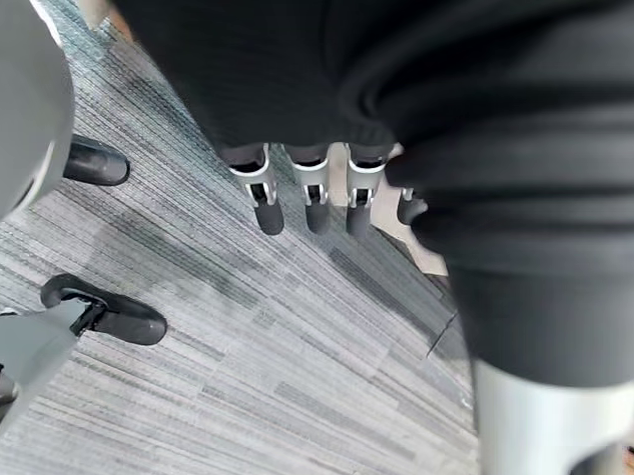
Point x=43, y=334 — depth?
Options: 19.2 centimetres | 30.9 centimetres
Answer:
30.9 centimetres
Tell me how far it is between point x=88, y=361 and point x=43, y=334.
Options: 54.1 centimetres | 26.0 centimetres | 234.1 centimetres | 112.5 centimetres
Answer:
26.0 centimetres
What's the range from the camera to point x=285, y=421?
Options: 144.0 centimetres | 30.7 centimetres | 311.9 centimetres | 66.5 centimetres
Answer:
66.5 centimetres
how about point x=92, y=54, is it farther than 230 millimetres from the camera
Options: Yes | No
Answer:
Yes
